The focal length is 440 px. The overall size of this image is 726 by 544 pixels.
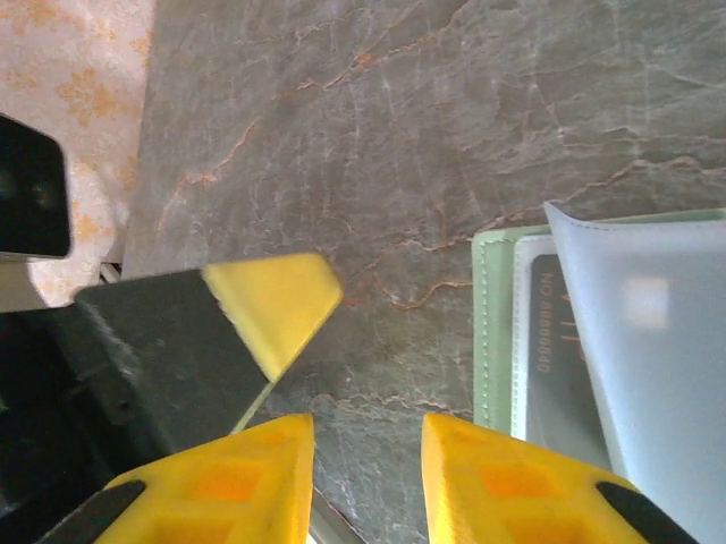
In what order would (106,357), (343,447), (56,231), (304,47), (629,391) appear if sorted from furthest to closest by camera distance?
(304,47) > (343,447) > (56,231) > (106,357) > (629,391)

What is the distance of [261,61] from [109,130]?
0.331 meters

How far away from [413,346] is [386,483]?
0.175 feet

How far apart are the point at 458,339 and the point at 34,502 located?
0.119 m

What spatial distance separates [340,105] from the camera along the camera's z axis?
19.6 cm

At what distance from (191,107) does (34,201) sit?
22.2cm

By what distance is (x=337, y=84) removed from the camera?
198 millimetres

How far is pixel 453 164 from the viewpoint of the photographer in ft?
0.488

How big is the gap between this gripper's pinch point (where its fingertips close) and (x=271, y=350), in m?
0.038

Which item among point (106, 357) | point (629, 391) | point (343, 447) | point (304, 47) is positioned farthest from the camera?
point (304, 47)

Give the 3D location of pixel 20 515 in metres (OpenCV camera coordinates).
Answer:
(-0.077, 0.055, 0.099)

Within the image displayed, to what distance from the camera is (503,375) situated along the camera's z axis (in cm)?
12.1

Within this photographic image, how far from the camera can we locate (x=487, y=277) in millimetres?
127

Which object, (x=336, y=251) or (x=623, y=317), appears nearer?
(x=623, y=317)

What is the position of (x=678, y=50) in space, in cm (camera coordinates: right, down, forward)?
(7.2, -5.1, 10.2)

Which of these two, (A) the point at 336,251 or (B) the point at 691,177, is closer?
(B) the point at 691,177

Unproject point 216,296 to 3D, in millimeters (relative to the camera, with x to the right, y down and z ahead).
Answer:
(-40, 7, 117)

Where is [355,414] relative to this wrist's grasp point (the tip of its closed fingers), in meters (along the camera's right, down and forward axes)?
(-0.005, 0.024, 0.085)

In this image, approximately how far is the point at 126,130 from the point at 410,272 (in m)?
0.475

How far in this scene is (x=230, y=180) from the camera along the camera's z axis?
0.900 feet

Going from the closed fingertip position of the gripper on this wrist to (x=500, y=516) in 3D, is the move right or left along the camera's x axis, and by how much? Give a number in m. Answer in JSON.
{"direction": "right", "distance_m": 0.017}

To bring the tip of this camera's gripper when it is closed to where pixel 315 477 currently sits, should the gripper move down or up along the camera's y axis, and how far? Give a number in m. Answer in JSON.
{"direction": "down", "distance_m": 0.058}

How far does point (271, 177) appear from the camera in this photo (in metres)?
0.237

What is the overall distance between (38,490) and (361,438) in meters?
0.105

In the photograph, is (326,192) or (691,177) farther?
(326,192)

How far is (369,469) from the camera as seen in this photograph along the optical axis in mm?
171

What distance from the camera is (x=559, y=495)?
62mm
